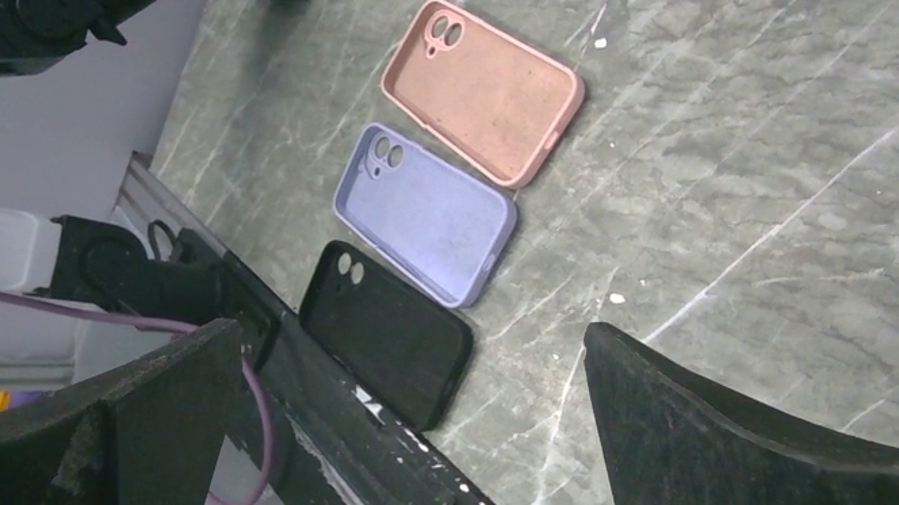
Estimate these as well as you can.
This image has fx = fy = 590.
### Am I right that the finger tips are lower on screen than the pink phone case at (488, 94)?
Yes.

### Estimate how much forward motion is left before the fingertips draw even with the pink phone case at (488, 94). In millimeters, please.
About 234mm.

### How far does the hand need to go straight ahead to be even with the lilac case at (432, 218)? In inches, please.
About 7.3in.

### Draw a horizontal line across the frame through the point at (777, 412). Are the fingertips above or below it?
Above.

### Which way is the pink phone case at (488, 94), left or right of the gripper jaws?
Right.

